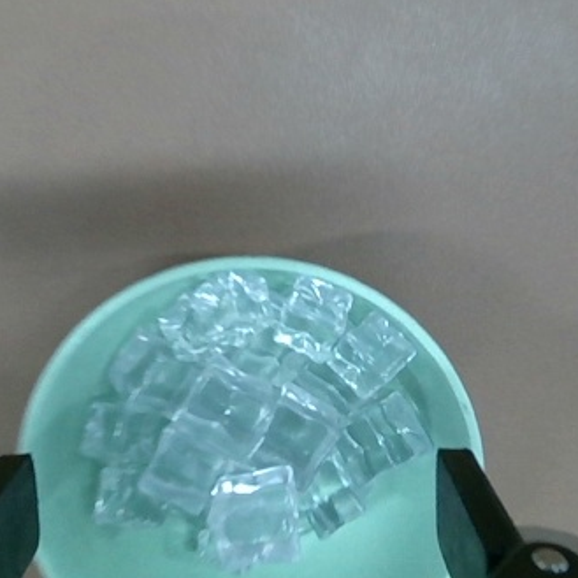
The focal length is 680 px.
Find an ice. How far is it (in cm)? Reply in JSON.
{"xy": [252, 517], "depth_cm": 22.7}
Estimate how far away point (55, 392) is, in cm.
19.7
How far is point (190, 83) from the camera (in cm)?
23.3
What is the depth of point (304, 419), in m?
0.22
